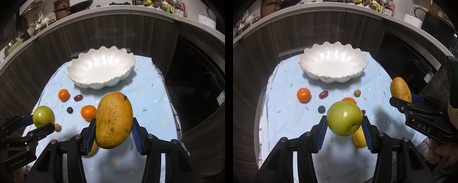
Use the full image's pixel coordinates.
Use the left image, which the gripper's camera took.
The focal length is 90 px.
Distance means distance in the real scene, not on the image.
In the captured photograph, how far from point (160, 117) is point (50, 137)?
35.2 centimetres

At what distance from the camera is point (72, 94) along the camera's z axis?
30.9cm

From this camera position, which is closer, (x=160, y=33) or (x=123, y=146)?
(x=123, y=146)

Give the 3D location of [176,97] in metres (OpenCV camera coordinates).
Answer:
(0.546, 0.001, 0.619)

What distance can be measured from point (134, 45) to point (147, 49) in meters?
0.118

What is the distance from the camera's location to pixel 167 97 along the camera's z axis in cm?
25.9

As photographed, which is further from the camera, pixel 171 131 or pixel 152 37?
pixel 152 37

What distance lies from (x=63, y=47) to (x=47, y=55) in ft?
0.877

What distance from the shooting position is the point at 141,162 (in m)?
0.158

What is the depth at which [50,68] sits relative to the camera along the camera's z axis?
0.838 m

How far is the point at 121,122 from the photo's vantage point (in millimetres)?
93

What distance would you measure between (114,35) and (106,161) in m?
0.752

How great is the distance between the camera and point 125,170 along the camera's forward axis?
15.0 cm

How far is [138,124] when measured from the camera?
0.099m

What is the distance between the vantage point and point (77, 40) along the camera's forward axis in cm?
59.4

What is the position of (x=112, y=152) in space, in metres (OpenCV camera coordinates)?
(-0.003, 0.136, 0.183)

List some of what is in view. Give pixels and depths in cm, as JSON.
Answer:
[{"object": "mango", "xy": [114, 120], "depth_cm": 9.4}]

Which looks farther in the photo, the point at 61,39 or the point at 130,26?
the point at 61,39
